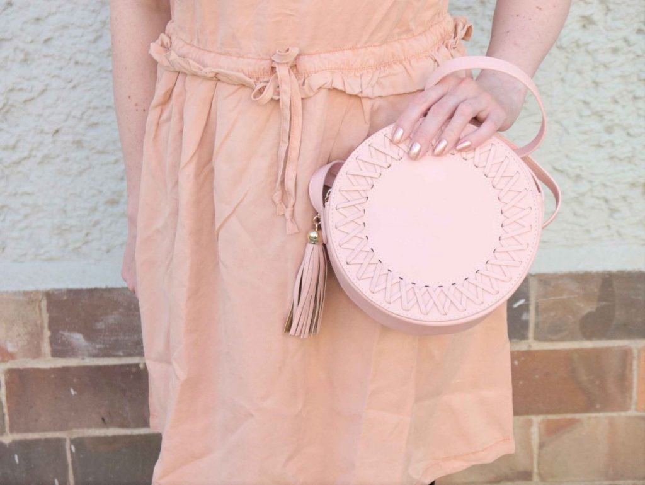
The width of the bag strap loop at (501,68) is 104 mm.
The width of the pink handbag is 193 mm.
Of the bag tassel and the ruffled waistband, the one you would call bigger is the ruffled waistband.
